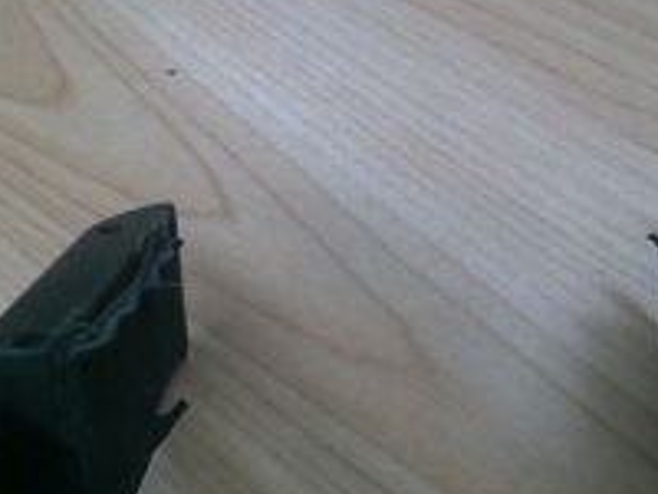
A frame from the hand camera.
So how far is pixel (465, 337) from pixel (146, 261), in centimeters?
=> 4.9 centimeters.
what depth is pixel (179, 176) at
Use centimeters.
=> 12.0 centimeters.
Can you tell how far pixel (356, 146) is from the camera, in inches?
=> 4.8 inches.
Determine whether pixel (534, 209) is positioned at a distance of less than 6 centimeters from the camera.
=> No.
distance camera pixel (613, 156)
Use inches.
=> 4.7 inches.
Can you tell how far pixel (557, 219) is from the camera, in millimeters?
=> 114 millimeters.
